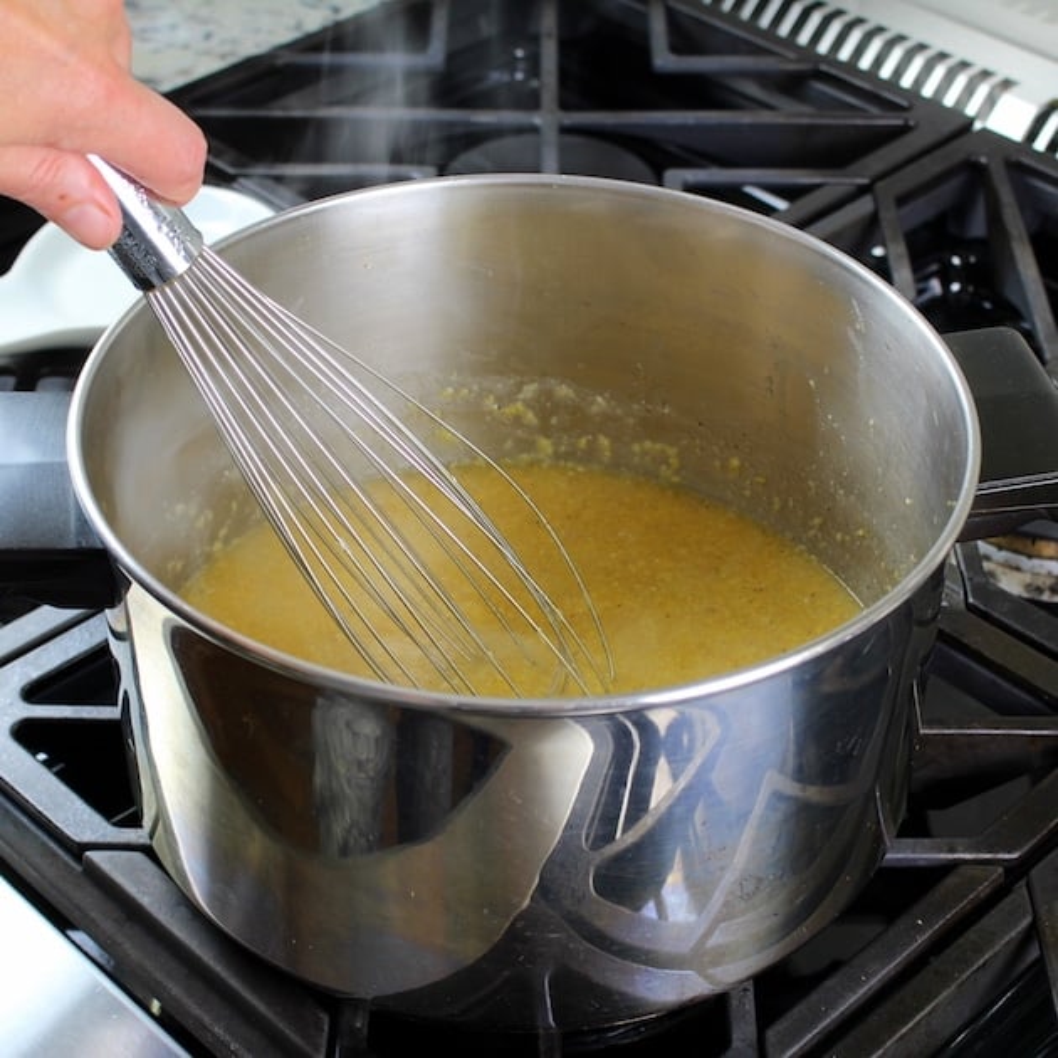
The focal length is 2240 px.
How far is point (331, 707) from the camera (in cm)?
51.0
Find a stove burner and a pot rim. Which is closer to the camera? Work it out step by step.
Stove burner: pixel (565, 158), depth ≈ 87.3 cm
Pot rim: pixel (544, 704), depth ≈ 49.5 cm
Compare the depths: 49.5 < 87.3
Answer: pot rim
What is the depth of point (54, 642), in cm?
67.8
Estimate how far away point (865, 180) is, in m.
0.84
